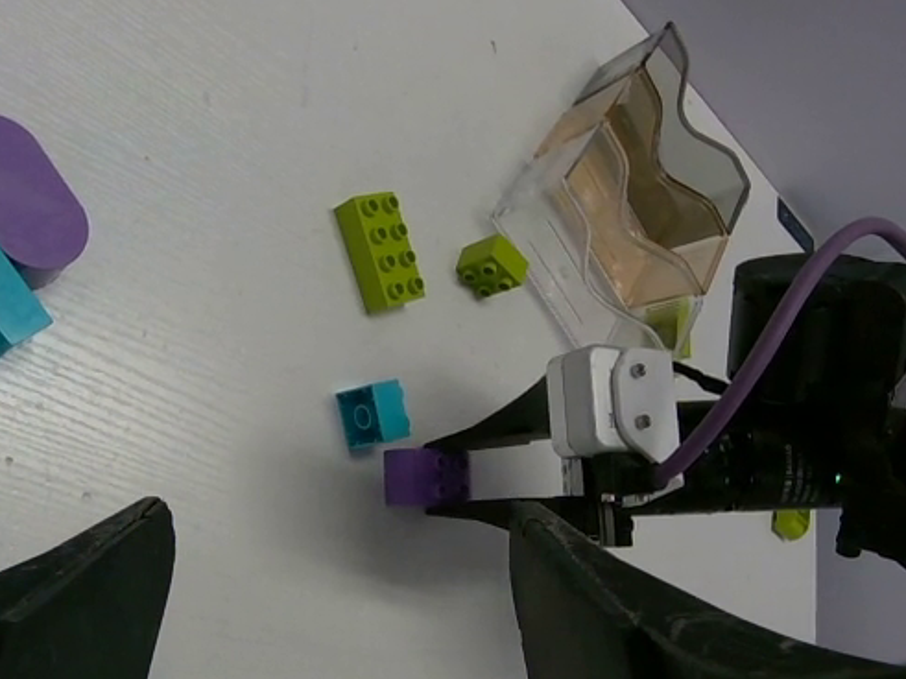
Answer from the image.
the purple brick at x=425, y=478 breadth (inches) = 1.2
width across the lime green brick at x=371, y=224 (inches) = 1.4
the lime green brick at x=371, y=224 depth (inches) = 15.9
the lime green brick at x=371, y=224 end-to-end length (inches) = 2.5
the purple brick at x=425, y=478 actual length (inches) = 1.9
